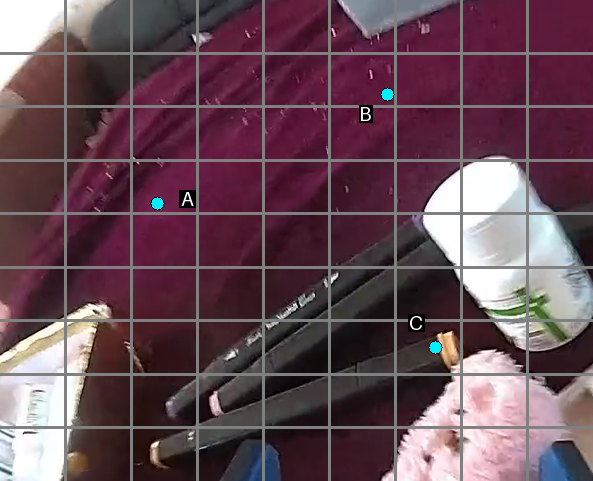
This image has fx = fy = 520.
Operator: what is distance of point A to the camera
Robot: 0.404 m
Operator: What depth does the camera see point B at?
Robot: 0.298 m
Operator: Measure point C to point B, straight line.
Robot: 0.183 m
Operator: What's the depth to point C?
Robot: 0.161 m
